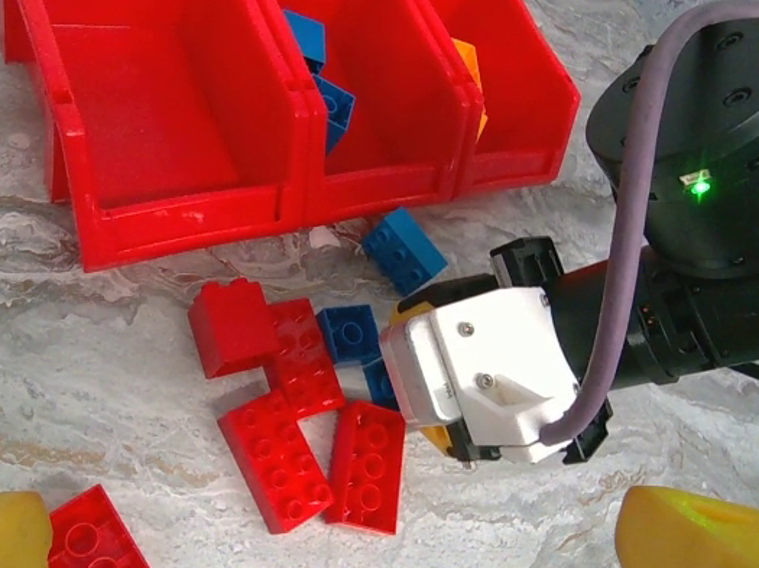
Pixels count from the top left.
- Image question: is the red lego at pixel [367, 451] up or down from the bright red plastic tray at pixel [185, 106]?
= down
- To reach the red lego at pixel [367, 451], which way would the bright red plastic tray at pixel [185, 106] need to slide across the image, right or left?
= right
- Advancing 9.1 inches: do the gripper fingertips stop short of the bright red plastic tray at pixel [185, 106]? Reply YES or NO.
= YES
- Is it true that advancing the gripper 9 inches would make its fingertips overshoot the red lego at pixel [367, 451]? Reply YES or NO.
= YES
